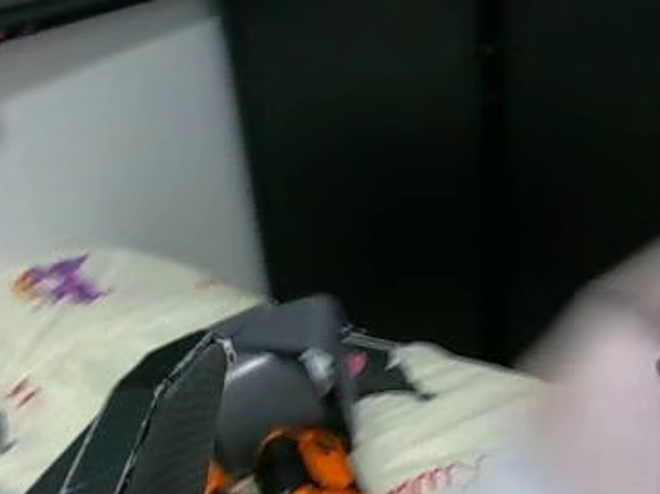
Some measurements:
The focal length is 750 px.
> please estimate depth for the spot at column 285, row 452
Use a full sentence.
By my estimate, the spot at column 285, row 452 is 58.9 centimeters from the camera.
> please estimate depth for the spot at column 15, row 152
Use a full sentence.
By my estimate, the spot at column 15, row 152 is 95.6 centimeters from the camera.
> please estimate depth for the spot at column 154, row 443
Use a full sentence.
By my estimate, the spot at column 154, row 443 is 8.3 centimeters from the camera.
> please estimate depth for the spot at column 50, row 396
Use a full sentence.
By my estimate, the spot at column 50, row 396 is 77.0 centimeters from the camera.
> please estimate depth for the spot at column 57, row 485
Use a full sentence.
By my estimate, the spot at column 57, row 485 is 7.6 centimeters from the camera.
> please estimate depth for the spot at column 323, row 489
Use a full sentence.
By my estimate, the spot at column 323, row 489 is 56.8 centimeters from the camera.
